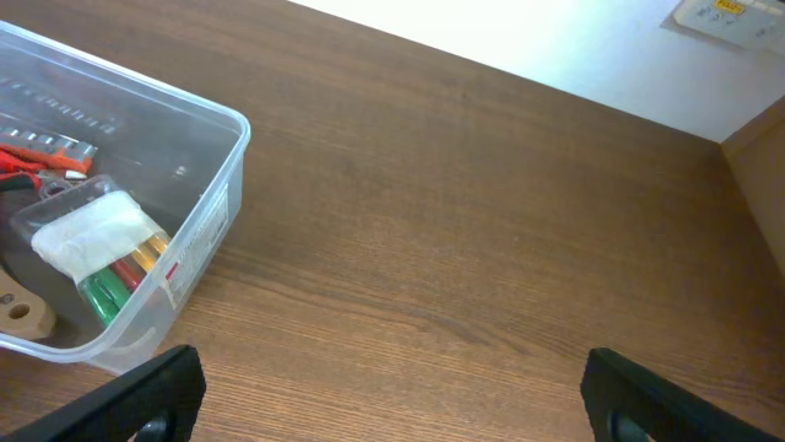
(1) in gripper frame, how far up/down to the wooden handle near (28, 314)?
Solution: Down by 3.4 in
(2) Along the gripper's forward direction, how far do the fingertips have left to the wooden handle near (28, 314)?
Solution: 5.0 in
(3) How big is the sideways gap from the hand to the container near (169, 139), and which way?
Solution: Left by 7.0 in
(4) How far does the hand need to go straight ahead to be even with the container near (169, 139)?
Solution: 9.5 in
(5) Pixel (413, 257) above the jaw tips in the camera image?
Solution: Yes
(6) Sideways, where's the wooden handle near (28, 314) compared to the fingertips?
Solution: Left by 8.9 in
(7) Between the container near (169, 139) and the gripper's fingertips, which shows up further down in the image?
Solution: The gripper's fingertips
